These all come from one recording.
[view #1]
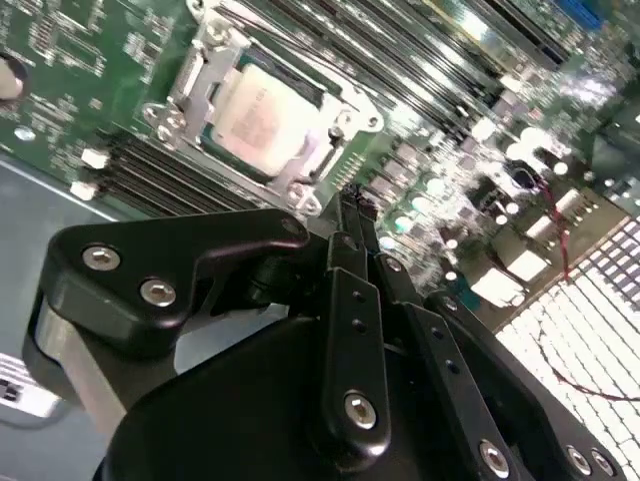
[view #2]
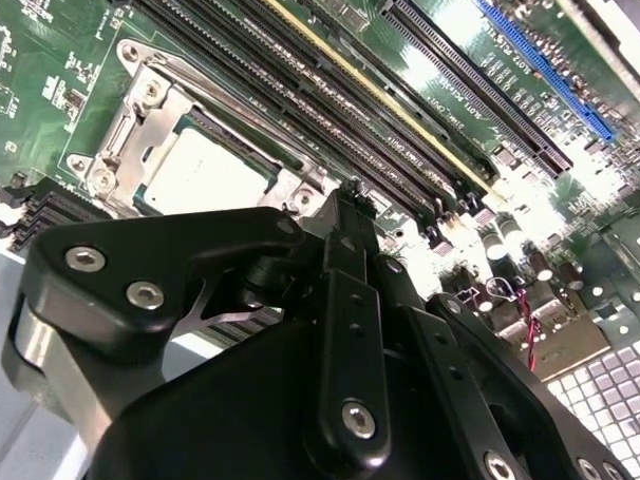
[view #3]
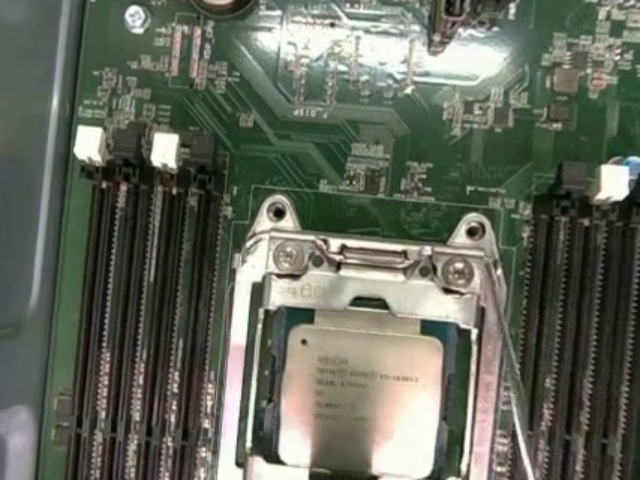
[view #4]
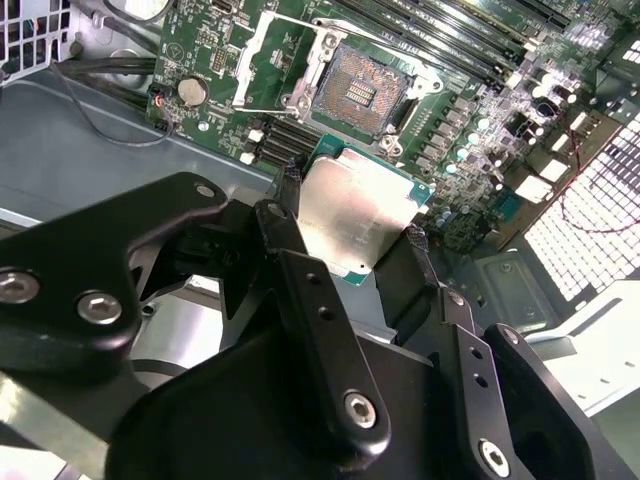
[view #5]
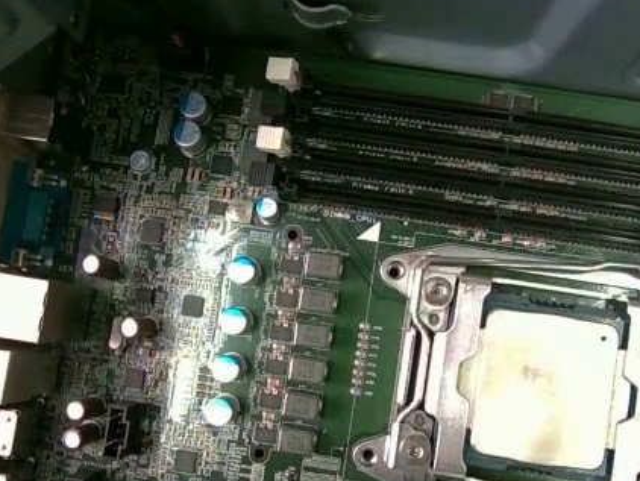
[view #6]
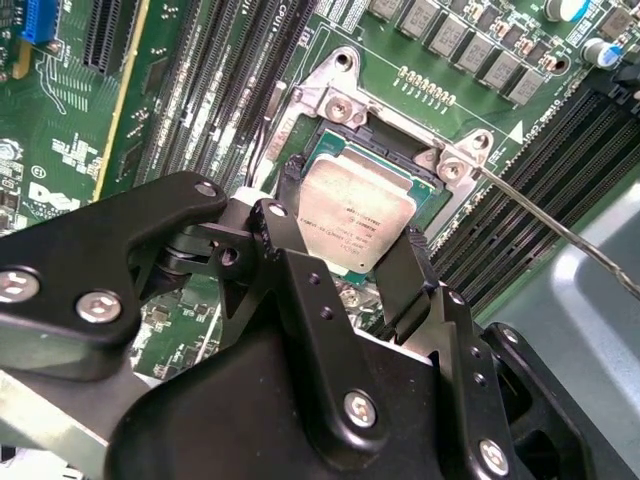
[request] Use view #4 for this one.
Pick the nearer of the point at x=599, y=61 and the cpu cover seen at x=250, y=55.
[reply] The cpu cover seen at x=250, y=55.
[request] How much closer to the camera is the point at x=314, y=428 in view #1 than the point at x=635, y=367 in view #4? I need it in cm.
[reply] 39.5cm.
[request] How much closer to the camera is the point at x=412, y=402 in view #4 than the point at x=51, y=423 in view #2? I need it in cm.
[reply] 8.8cm.
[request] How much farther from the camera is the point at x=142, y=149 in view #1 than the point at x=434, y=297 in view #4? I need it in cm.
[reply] 8.8cm.
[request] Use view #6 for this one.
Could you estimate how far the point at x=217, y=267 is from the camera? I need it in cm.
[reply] About 10.8cm.
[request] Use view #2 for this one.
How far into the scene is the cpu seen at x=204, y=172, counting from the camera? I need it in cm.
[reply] About 16.3cm.
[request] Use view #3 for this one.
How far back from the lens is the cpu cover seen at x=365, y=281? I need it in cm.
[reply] About 16.2cm.
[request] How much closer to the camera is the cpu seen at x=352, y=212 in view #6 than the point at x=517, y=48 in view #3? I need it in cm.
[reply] 2.6cm.
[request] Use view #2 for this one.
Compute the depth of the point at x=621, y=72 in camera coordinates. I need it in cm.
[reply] About 7.4cm.
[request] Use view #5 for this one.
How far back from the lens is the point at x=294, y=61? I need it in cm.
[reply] About 17.3cm.
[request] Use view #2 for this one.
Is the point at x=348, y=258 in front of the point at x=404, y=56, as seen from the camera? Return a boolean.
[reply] True
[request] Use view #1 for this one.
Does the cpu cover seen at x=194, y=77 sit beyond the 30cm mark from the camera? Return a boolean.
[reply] False
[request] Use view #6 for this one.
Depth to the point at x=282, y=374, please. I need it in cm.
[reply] About 7.0cm.
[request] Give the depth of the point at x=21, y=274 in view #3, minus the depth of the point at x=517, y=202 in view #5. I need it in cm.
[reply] -2.5cm.
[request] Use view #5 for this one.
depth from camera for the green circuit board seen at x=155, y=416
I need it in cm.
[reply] About 17.8cm.
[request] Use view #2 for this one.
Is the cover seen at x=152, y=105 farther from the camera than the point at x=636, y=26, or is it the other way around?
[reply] The cover seen at x=152, y=105.
